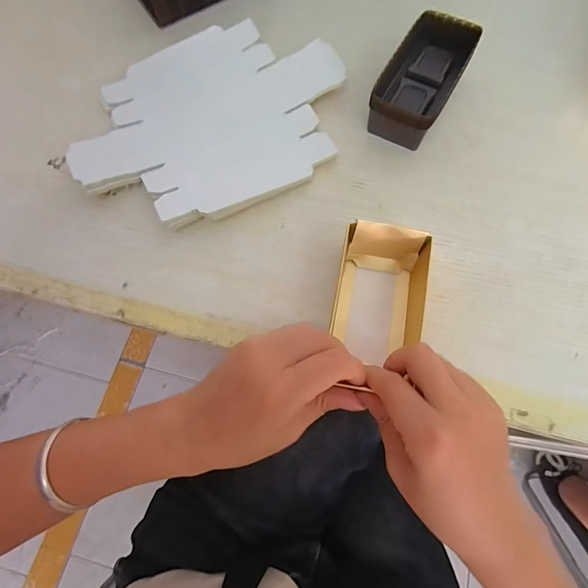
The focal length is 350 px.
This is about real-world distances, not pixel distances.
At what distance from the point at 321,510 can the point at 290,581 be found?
64 mm

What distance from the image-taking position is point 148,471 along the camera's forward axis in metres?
0.214

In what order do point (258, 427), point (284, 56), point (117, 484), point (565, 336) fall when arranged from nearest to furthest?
point (258, 427) → point (117, 484) → point (565, 336) → point (284, 56)

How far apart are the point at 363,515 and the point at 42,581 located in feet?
2.940

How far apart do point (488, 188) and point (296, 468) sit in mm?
309

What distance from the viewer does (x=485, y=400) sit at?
0.197 metres

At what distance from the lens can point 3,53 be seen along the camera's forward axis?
0.355 meters

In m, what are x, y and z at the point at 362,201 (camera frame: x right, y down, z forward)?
(0.057, -0.077, 0.294)

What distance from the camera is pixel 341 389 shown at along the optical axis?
0.712ft

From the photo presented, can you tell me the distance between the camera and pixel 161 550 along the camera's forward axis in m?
0.364

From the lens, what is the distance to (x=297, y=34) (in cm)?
35.1

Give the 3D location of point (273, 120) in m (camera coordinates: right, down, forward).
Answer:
(-0.018, -0.153, 0.312)

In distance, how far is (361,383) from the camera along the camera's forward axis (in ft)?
0.710

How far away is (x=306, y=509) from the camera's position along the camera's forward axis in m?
0.346

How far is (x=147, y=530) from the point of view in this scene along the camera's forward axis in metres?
0.387

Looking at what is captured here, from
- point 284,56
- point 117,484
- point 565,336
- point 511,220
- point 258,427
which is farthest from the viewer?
point 284,56

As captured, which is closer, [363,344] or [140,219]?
[363,344]

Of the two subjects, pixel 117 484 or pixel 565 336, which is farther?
pixel 565 336

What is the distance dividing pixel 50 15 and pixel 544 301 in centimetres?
56.2

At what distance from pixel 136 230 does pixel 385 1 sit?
0.349 meters

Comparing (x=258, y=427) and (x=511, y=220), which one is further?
(x=511, y=220)

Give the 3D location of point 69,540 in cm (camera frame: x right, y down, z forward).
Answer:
(-54.1, 59.3, 85.0)

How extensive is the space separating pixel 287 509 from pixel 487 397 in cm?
23.6
